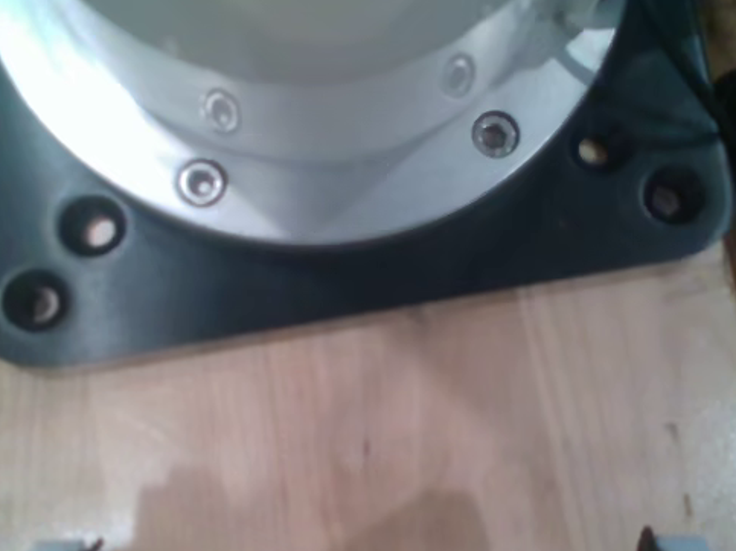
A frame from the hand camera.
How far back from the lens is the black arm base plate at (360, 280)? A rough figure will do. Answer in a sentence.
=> I'd estimate 17 centimetres.
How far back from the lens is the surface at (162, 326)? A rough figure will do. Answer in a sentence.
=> I'd estimate 18 centimetres.
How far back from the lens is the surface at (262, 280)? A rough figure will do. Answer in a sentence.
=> I'd estimate 17 centimetres.
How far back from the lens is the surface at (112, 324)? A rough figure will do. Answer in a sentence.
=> I'd estimate 18 centimetres.
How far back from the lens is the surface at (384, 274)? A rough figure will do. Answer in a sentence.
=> I'd estimate 17 centimetres.
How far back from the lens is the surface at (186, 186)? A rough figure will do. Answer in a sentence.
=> I'd estimate 16 centimetres.
